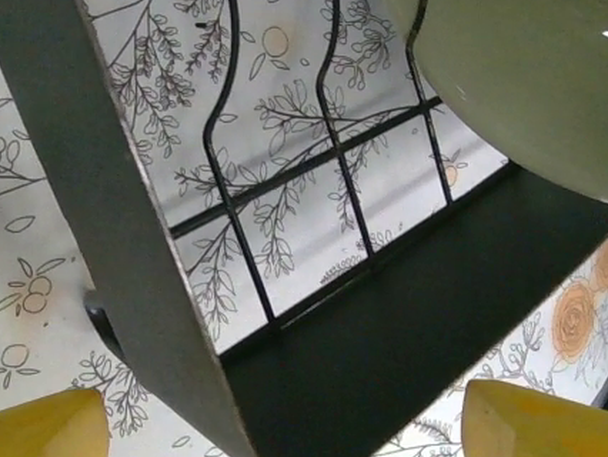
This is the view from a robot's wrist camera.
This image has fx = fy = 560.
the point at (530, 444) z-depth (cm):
7
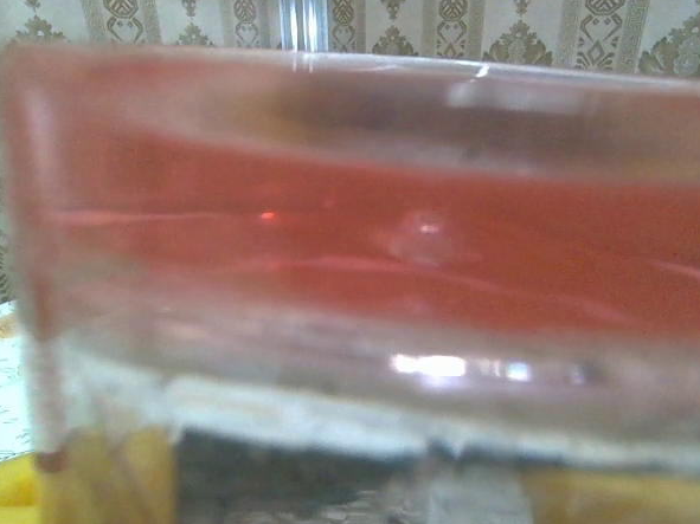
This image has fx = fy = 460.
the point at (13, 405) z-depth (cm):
25
